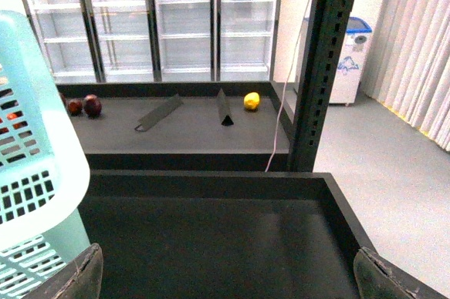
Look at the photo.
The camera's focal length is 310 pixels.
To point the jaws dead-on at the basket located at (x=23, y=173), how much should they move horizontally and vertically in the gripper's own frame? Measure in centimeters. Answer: 24.1 to the left / 11.2 down
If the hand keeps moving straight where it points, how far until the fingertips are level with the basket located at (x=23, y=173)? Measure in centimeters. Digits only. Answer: 27.5
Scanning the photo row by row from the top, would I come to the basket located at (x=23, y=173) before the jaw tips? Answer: yes
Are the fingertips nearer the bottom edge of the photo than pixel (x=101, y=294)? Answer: no
